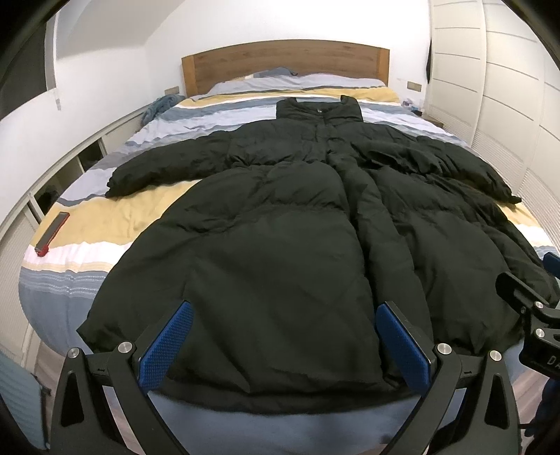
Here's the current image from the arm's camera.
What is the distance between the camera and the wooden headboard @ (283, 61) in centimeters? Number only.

136.7

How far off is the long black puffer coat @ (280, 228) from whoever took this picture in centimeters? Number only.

20.8

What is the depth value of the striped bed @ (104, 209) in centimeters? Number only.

38.5

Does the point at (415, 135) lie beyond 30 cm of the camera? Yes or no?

yes

